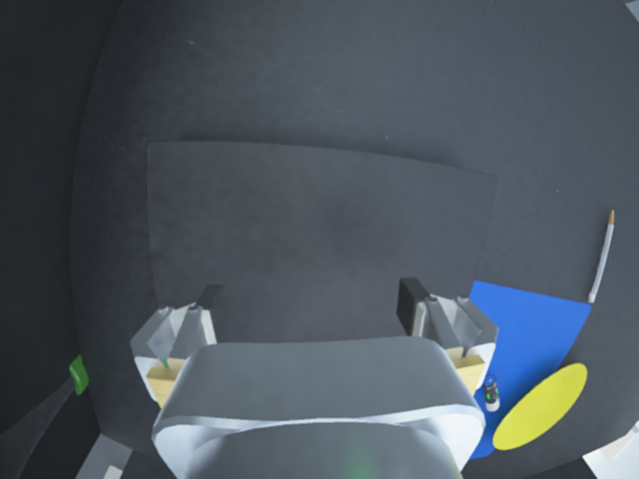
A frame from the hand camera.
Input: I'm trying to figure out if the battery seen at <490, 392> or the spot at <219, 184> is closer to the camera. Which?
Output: The spot at <219, 184>.
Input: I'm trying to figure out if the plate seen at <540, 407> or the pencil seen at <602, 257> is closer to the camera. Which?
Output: The pencil.
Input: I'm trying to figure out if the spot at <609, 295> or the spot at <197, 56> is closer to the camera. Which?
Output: The spot at <197, 56>.
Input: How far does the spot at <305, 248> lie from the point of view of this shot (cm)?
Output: 18.4 centimeters.
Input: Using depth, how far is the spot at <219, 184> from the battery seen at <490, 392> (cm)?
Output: 36.5 centimeters.
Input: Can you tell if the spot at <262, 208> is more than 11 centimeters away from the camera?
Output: Yes.
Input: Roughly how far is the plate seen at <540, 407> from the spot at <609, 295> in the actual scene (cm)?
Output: 21.1 centimeters.
